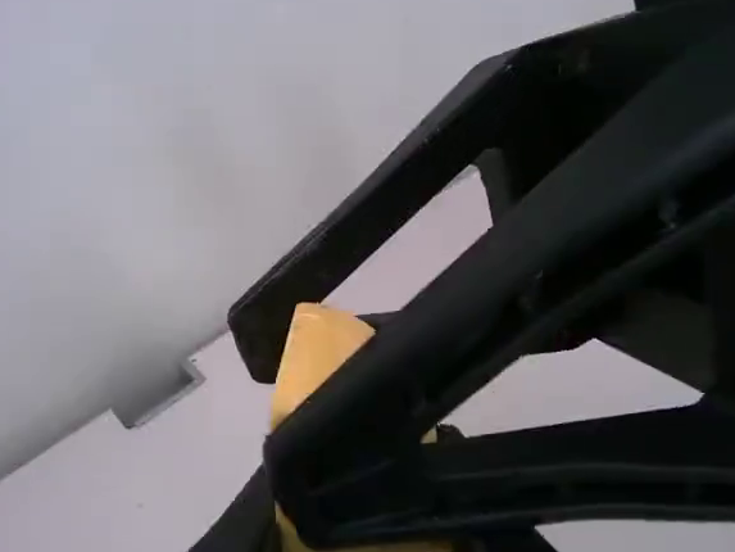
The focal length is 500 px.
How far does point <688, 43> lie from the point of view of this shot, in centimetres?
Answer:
approx. 7.4 centimetres
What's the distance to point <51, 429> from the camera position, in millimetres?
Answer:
approx. 374 millimetres
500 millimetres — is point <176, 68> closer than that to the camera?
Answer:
yes
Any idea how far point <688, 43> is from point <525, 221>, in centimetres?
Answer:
approx. 4.7 centimetres
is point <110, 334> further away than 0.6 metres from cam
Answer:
no
